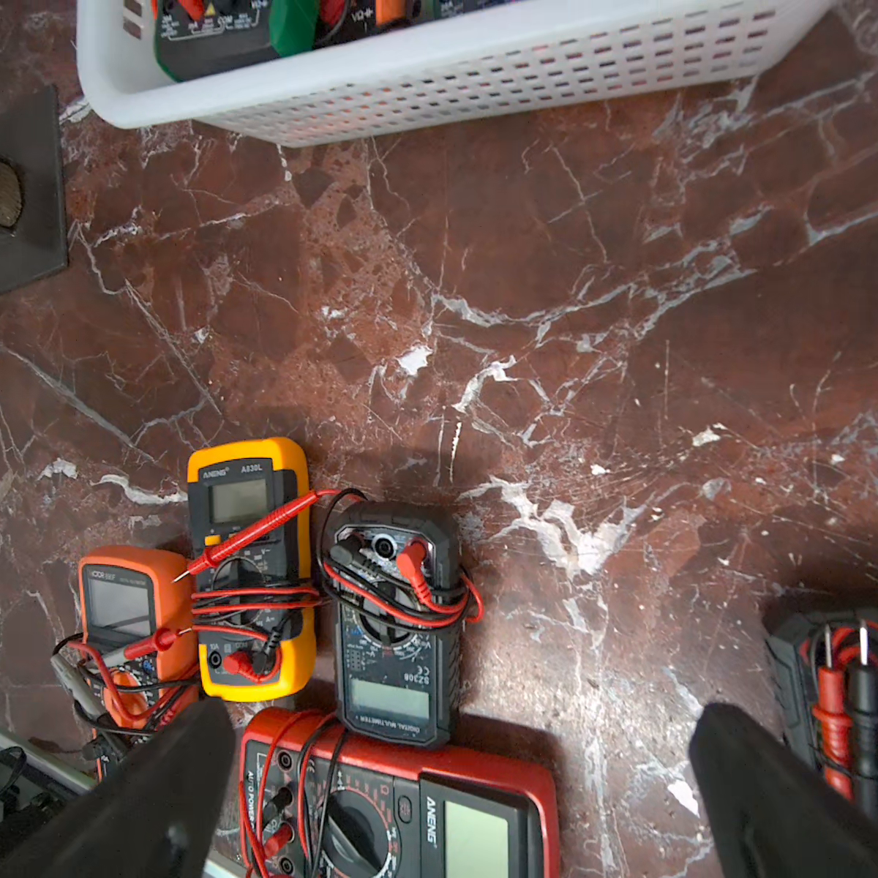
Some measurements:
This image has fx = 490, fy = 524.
Working rightmost-first in the camera view, which should be grasped before the other, the red multimeter at (452, 812) or the orange multimeter at (257, 598)?
the red multimeter

If image x increased to the left instead, would the x of the red multimeter at (452, 812) minus the x of the orange multimeter at (257, 598) be positive or negative?
negative

